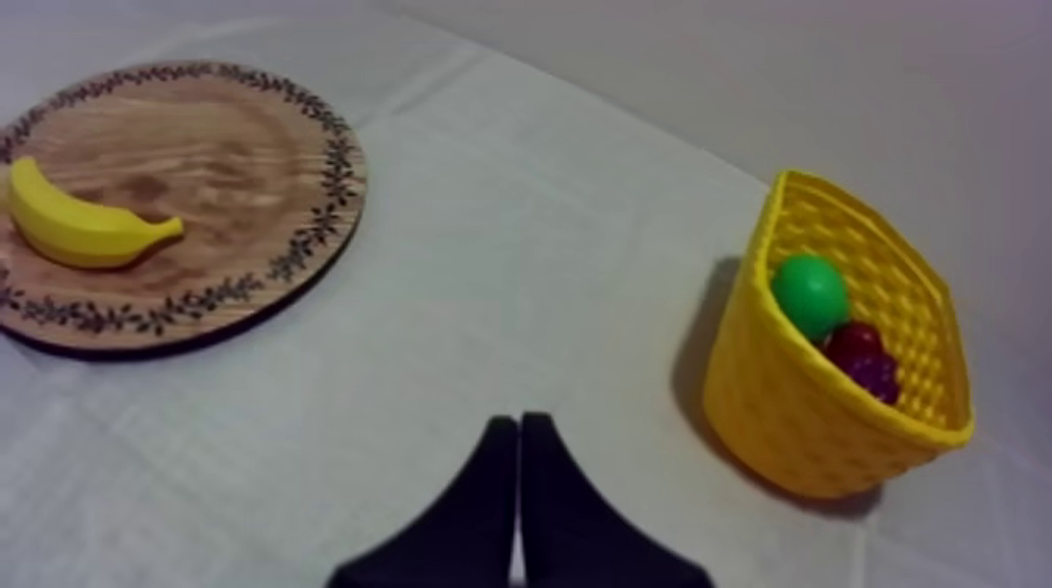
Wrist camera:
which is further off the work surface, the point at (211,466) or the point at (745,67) the point at (745,67)
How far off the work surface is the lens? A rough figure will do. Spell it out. twenty-seven centimetres
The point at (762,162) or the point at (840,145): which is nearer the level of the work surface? the point at (762,162)
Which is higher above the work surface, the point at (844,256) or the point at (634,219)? the point at (844,256)
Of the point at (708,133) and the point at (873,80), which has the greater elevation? the point at (873,80)
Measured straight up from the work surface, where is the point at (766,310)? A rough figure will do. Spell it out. ten centimetres
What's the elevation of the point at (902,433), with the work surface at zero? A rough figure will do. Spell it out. ten centimetres
